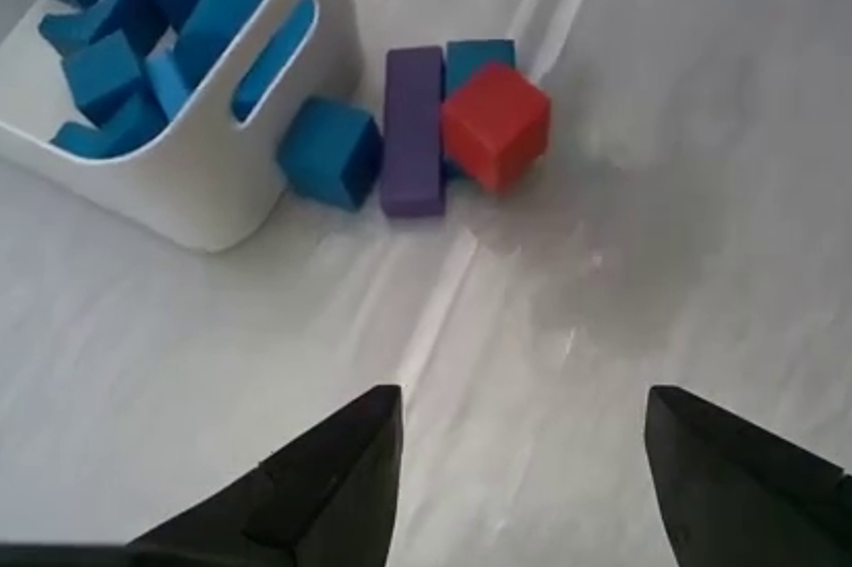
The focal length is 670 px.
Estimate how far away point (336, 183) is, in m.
0.261
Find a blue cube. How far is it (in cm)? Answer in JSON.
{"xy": [329, 147], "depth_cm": 25.9}
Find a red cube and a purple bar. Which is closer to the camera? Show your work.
Red cube: pixel (497, 125), depth ≈ 23.6 cm
Purple bar: pixel (412, 100), depth ≈ 28.0 cm
Compare the depths: 23.6 < 28.0
Closer: red cube
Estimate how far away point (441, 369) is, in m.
0.254
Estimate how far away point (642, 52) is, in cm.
29.6
